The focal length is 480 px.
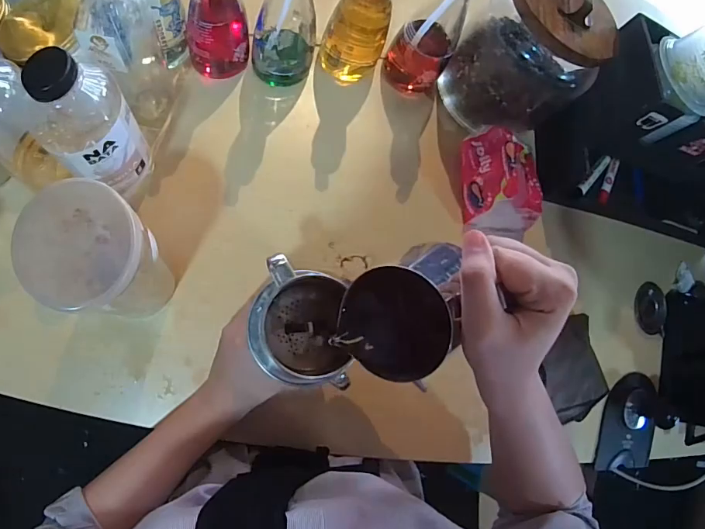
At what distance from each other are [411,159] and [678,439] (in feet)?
2.038

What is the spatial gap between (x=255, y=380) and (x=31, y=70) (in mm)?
335

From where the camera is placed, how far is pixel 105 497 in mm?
361

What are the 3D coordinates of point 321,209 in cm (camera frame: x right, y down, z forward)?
(-3.4, -6.0, 52.3)

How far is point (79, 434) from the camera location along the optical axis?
125.7cm

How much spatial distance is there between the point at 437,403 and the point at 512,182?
257 millimetres

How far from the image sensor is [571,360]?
0.551m

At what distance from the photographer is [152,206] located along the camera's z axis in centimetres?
48.6

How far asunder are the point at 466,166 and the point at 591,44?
214mm

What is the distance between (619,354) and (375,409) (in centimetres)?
36.8

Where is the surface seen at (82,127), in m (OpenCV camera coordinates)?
(-0.203, -0.109, 0.313)

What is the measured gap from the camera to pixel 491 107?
52.0 cm

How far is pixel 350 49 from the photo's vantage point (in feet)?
1.611

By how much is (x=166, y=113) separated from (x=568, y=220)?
530 millimetres

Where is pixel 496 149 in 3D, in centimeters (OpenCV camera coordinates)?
(16.8, -13.2, 52.3)

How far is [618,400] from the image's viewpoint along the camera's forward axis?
0.579 metres

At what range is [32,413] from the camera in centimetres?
120.6

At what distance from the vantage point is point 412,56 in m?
0.519

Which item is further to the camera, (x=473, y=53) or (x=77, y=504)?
(x=473, y=53)
